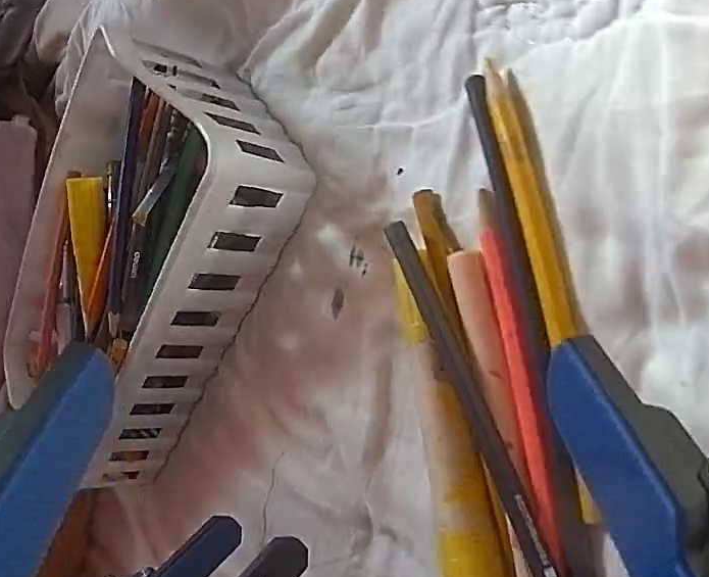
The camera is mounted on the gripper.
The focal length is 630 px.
Q1. Work out how far point 538,95 is from the camera's viewpoint.
A1. 6.5 inches

Q2. does the camera sit more than 5 inches from point 341,517
A2. yes

Q3. Depth estimate for point 551,495, please.
A3. 6.4 inches

